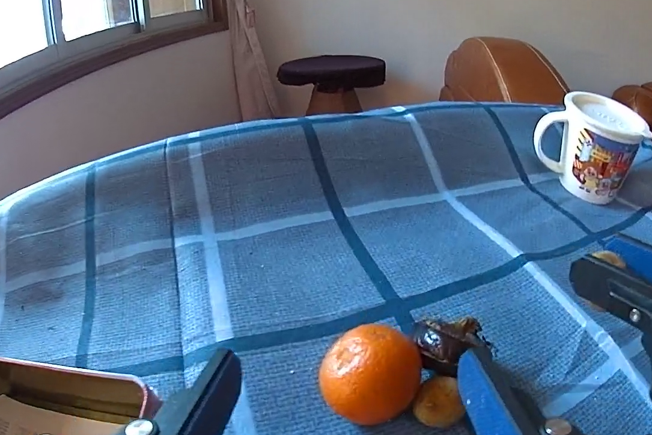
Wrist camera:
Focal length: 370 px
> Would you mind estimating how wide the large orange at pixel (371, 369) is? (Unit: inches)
1.7
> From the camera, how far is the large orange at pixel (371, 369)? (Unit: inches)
5.8
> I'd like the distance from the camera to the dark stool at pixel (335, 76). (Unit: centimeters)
172.8
